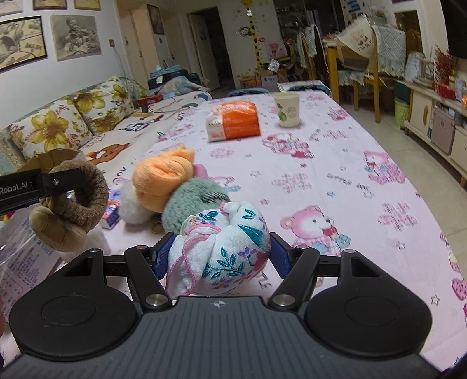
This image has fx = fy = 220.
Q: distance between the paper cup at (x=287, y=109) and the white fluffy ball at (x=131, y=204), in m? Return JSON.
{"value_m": 0.366}
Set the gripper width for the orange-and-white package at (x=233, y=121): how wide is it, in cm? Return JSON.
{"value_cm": 10.9}
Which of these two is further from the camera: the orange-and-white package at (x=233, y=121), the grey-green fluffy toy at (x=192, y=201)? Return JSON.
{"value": "orange-and-white package"}
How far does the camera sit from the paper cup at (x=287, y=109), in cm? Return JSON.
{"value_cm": 43.4}
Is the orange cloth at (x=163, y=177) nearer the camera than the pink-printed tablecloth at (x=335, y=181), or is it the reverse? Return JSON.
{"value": "orange cloth"}
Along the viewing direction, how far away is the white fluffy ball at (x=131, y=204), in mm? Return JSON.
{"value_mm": 246}
